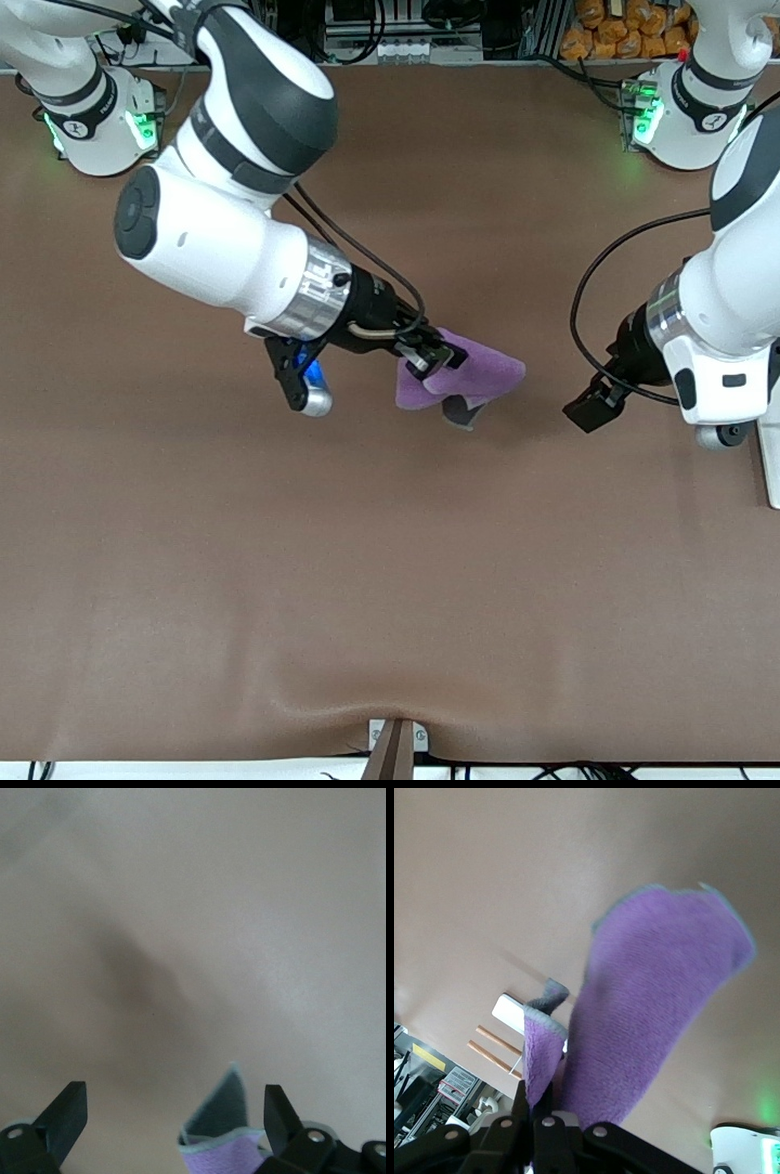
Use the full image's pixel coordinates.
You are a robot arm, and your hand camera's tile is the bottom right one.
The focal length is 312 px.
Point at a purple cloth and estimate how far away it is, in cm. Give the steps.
Location: (659, 997)
Opposite edges: (588, 961), (681, 1035)
Size in pixels = sqrt((681 - 588)^2 + (1035 - 961)^2) = 119 px
True size: about 6.6 cm
Distance = focal length * true size / size in pixels = 312 * 6.6 / 119 = 17.3 cm
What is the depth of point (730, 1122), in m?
0.716
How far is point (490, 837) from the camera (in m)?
0.477
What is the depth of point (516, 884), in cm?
51.7
